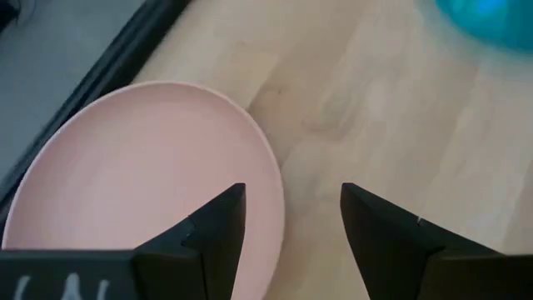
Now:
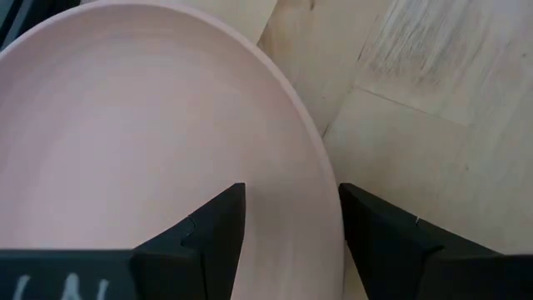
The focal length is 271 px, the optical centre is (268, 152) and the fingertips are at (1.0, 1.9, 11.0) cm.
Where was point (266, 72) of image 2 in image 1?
[252, 126]
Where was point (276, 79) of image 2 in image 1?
[257, 131]
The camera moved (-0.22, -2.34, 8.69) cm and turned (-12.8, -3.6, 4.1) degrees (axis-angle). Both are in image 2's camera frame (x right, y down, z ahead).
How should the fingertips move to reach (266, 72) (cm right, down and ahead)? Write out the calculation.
In image 1: (252, 126)
Lens distortion: small
Without the rotation = (252, 126) rotated by (12.8, 3.6, -4.1) degrees = (265, 63)
Shift in y = 63 - 72 = -9 px, too small to triangulate
Estimated depth ≈ 10.2 cm
Right of the camera = (x - centre x) · depth / focal length = (266 - 268) · 10.2 / 271 = -0.1 cm
Down from the camera = (y - centre y) · depth / focal length = (72 - 152) · 10.2 / 271 = -3.0 cm
From the fingertips = (right, down, depth) - fingertips = (-0.1, -3.0, 10.2) - (1.0, 1.9, 11.0) = (-1.1, -4.9, -0.8) cm
Would the fingertips close on that exact spot? no
